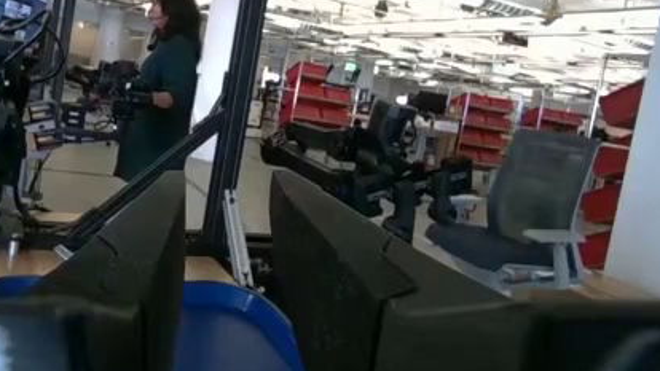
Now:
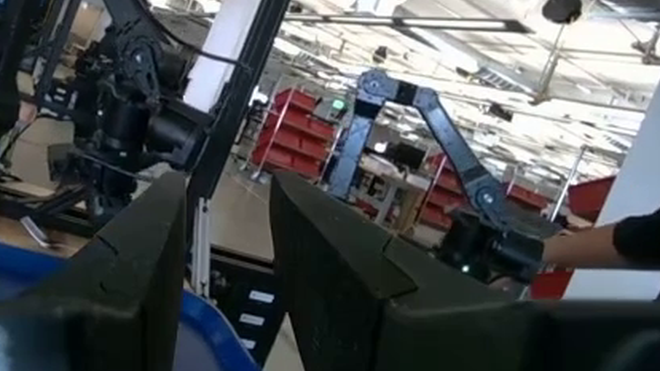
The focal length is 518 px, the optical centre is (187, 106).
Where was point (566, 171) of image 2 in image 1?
[594, 83]
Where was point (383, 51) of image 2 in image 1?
[383, 5]
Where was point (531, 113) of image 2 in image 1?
[546, 34]
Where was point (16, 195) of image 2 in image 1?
[47, 225]
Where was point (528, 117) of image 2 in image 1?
[544, 38]
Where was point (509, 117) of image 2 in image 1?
[524, 42]
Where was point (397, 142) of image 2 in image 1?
[417, 91]
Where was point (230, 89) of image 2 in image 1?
[231, 80]
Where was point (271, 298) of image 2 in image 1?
hidden
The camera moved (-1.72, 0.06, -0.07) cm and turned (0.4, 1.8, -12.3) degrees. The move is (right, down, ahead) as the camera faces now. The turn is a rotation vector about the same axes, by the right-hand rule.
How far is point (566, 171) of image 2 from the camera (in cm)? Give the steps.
Same point in image 1: (594, 83)
Lens distortion: too large to triangulate
Depth by eye ~ 469.2 cm
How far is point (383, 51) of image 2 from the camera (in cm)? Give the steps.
Same point in image 1: (383, 5)
Lens distortion: small
Without the rotation = (383, 5) rotated by (-0.4, -1.8, 12.3) degrees = (381, 52)
Shift in x = 381 - 383 = -2 px, too small to triangulate
Depth by eye ~ 507.1 cm
